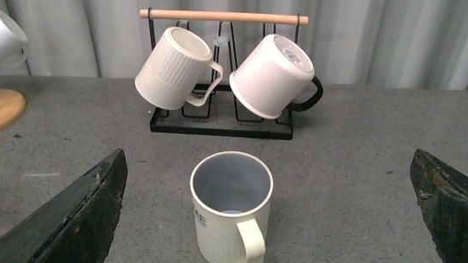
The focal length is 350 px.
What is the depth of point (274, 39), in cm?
46.9
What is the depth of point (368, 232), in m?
0.399
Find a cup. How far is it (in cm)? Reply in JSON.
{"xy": [231, 183], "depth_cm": 39.9}
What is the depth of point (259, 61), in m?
0.461
